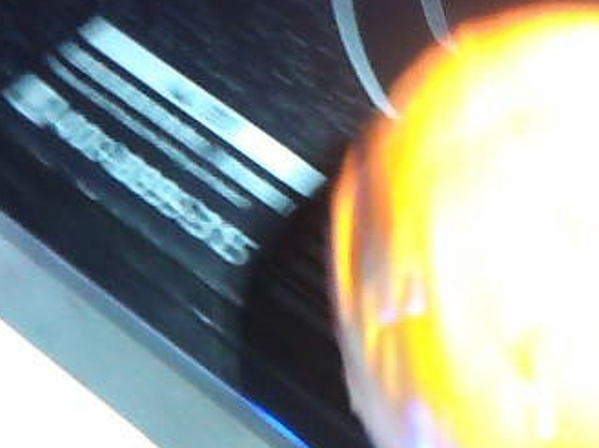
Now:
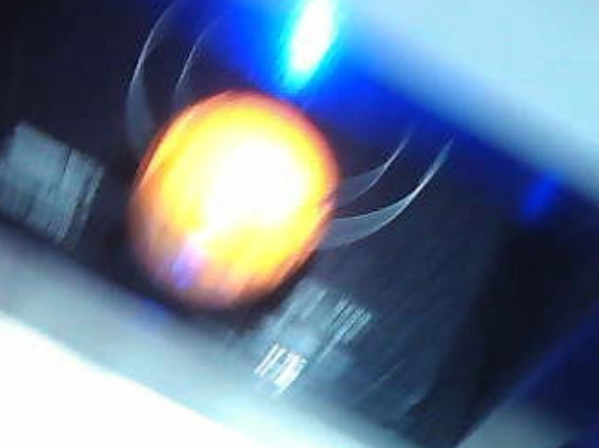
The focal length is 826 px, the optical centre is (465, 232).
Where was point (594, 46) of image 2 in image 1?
out of view
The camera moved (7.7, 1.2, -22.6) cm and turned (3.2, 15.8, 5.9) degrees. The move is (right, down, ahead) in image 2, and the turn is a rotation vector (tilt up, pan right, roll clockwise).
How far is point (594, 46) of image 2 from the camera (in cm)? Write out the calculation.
Same point in image 1: out of view, so can't triangulate
Estimated depth ≈ 22.1 cm
